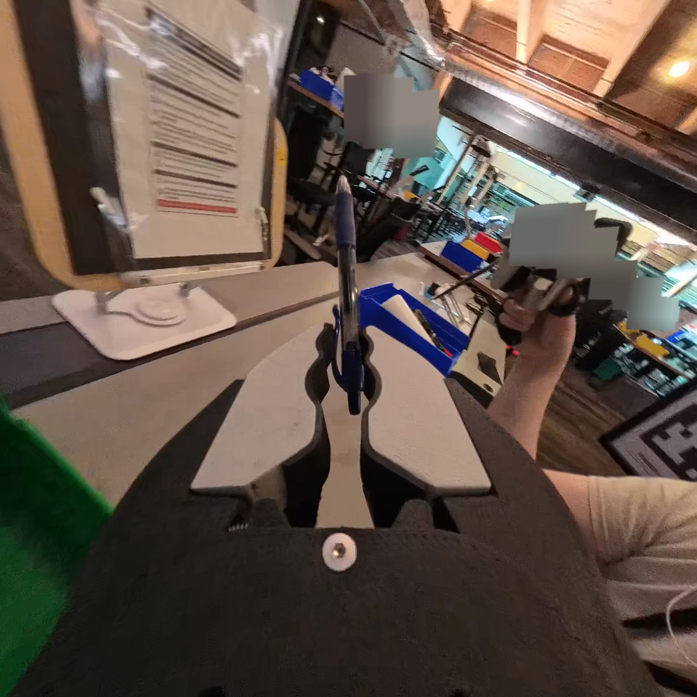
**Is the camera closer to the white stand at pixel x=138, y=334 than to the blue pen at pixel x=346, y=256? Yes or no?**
no

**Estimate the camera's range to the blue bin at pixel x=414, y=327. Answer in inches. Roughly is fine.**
Approximately 28 in.

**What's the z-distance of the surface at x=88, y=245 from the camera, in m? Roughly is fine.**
0.30 m or so.

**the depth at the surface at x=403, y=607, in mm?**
The surface at x=403, y=607 sits about 43 mm away.

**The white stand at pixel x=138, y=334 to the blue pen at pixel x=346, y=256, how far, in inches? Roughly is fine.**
Roughly 18 in.

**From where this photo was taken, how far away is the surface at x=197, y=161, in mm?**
Maybe 364 mm.

